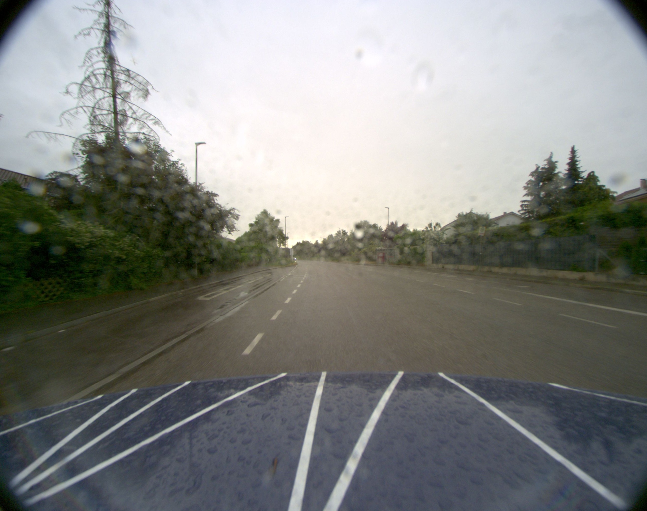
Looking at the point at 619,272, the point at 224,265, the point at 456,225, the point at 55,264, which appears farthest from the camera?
the point at 456,225

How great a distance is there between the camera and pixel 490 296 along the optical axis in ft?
27.6

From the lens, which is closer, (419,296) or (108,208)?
(419,296)

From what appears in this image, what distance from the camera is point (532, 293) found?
28.6 feet

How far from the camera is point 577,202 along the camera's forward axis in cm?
2468

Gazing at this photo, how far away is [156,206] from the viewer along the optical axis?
11482 millimetres

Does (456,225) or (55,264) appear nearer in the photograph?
(55,264)

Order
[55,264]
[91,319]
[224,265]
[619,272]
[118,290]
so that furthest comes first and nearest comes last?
[224,265] > [619,272] > [118,290] > [55,264] > [91,319]

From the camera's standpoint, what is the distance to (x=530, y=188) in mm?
20220

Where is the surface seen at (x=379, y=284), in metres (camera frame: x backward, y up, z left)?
(-12.82, -1.48, -3.07)

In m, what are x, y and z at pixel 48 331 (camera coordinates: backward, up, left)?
(-4.66, -1.50, 5.66)

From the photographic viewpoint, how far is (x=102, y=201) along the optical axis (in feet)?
37.4

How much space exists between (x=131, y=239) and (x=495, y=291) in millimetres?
16438

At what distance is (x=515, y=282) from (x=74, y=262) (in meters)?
18.2

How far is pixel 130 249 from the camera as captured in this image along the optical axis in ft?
29.7

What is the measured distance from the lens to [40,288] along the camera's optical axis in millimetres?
6261

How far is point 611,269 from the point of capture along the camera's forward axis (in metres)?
9.47

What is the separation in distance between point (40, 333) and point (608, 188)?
4523cm

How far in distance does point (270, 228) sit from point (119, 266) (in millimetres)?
40616

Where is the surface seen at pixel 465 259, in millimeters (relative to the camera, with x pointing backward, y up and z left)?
(-18532, -93, -11515)

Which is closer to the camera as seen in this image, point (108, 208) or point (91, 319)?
point (91, 319)

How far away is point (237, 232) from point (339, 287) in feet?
22.9

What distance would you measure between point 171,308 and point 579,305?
1246cm
